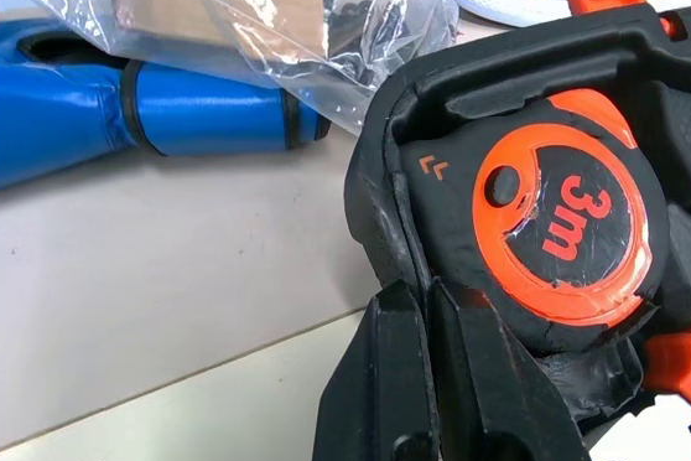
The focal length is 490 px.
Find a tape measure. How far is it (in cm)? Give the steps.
Location: (540, 213)
Endpoints: (508, 116), (585, 347)
Size in the image = sqrt((585 - 508)^2 + (347 - 116)^2) = 243 px
Physical size: about 5.3 cm
Distance = focal length * physical size / size in the image = 490 * 5.3 / 243 = 10.7 cm
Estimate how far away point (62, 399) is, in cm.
14.2
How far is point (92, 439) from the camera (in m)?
0.136
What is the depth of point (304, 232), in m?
0.197
